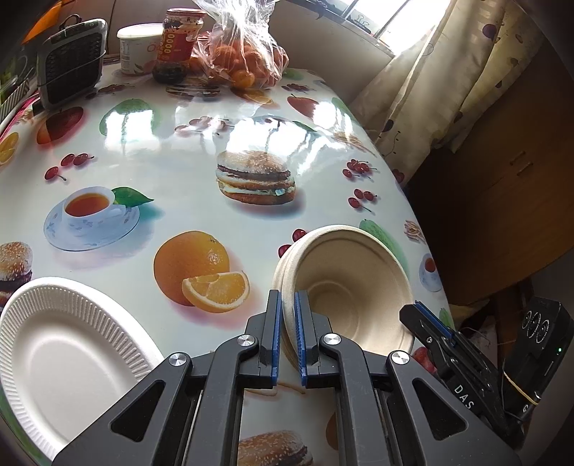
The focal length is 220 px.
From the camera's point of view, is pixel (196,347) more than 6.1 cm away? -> yes
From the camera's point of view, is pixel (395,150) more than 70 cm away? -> no
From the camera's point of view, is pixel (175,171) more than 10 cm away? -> yes
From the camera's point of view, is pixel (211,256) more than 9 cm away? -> yes
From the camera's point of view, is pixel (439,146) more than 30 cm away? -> yes
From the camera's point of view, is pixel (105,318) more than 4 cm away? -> yes
